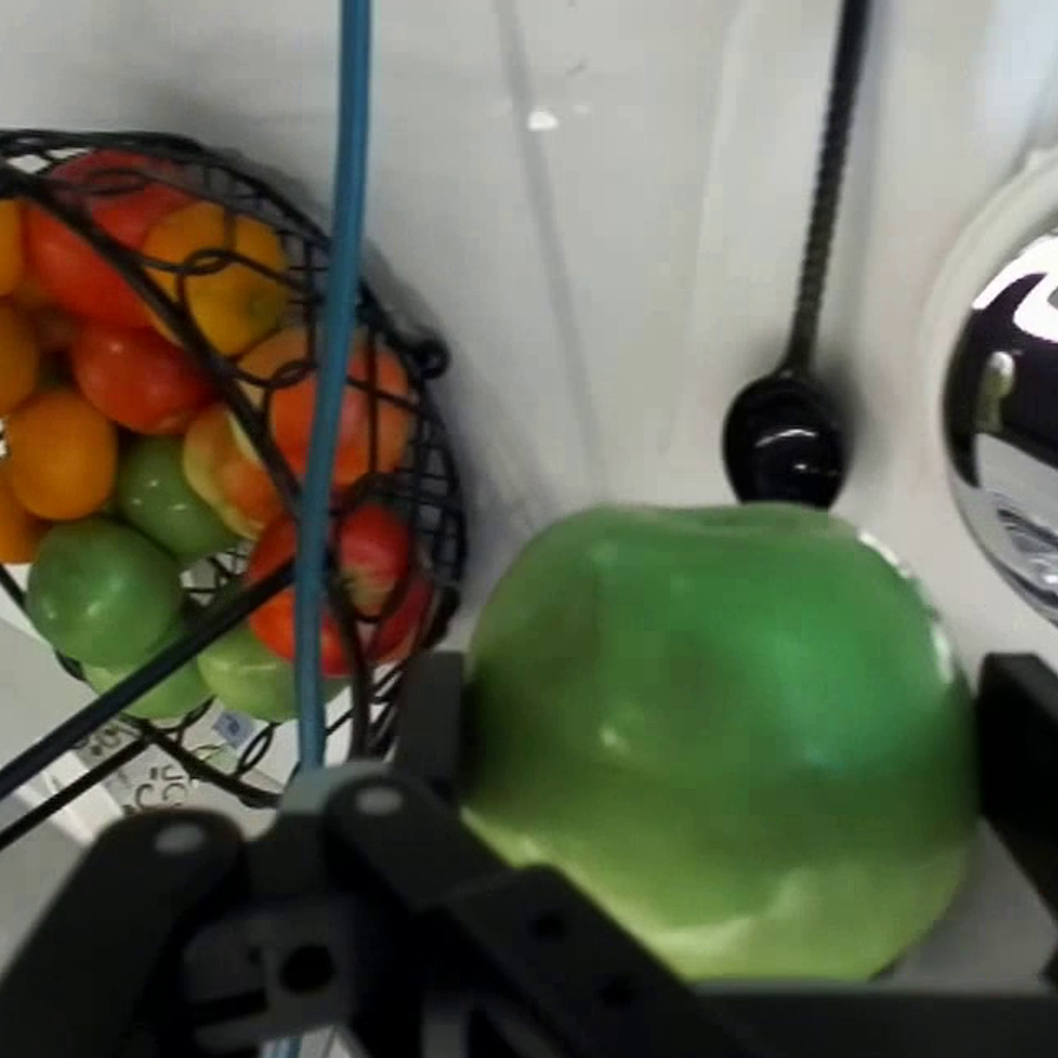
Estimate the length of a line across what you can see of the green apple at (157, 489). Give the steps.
Real size: about 5.7 cm
Edges: (131, 445), (197, 557)
Size in the image = sqrt((197 - 131)^2 + (557 - 445)^2) = 130 px
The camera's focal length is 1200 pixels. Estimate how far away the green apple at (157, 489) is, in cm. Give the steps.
Distance = focal length * real size / size in the image = 1200 * 5.7 / 130 = 52.6 cm
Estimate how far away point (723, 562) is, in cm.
15.5
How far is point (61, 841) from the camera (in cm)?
84.1
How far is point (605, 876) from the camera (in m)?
0.15
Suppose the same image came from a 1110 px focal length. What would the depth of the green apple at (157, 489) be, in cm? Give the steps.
Distance = focal length * real size / size in the image = 1110 * 5.7 / 130 = 48.7 cm
